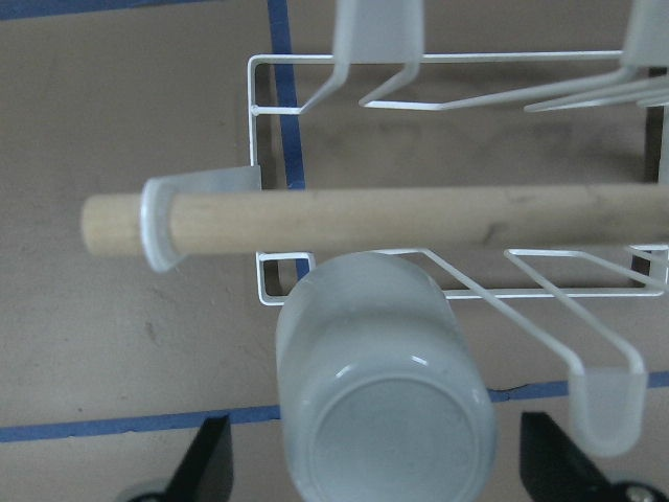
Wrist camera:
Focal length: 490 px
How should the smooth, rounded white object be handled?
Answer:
Grip it gently by its sides.
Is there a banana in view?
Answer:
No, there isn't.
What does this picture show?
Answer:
A white cup-like object sits near a gripper's dark fingers, with a white wire rack and a wooden rod over a grey-brown surface marked with blue tape.
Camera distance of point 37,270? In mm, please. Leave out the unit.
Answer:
277
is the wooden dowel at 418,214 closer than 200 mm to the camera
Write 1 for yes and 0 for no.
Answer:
1
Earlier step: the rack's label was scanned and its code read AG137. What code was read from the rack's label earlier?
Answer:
AG137
